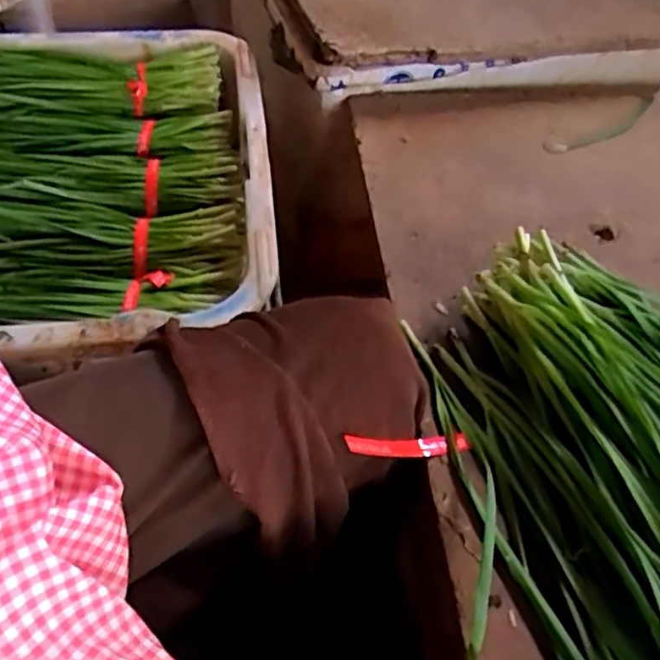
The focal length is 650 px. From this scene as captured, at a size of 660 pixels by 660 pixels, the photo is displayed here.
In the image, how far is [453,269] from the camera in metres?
0.540

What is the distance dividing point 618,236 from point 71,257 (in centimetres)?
48.3

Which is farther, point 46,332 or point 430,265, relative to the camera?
point 430,265

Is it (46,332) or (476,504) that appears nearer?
(476,504)

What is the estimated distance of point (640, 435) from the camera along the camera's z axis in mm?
388

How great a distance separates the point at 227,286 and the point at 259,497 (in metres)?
0.240

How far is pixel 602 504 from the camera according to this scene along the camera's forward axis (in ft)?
1.246

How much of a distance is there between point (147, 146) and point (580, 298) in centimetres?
47.0

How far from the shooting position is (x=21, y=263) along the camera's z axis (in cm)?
56.6

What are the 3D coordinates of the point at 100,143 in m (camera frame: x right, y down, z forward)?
(-0.245, -0.199, 0.680)

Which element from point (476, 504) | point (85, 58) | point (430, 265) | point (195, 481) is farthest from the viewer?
point (85, 58)

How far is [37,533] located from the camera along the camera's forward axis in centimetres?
30.4

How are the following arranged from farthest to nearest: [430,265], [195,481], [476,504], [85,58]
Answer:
[85,58] > [430,265] > [476,504] > [195,481]

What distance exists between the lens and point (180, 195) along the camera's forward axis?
0.645m

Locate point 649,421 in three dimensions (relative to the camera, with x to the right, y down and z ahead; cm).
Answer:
(18.9, 5.4, 39.3)

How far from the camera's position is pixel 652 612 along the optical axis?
1.164 ft

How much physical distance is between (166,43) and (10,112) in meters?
0.194

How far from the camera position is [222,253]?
1.954ft

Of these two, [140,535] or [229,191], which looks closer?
[140,535]

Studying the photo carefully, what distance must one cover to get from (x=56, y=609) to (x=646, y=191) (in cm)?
57.7

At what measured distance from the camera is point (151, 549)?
37.9 cm

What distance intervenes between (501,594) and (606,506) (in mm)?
78

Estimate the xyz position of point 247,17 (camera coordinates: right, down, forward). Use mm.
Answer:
(-110, -415, 847)
